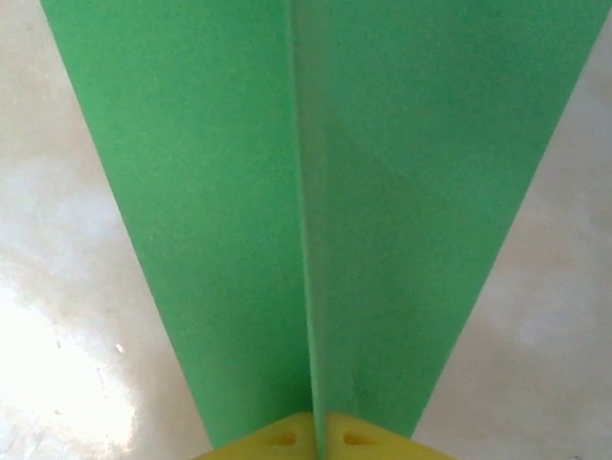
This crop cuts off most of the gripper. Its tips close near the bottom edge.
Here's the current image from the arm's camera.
(1) Distance and direction, both horizontal and vertical, from the gripper's aim to the paper plane at (415, 171) in cm? Digits only. Use signs: + is right and down.
Solution: [1.9, -4.5]
(2) Distance the end effector must still advance to draw level with the paper plane at (415, 171) in cm? Digits only.
Solution: 2.3
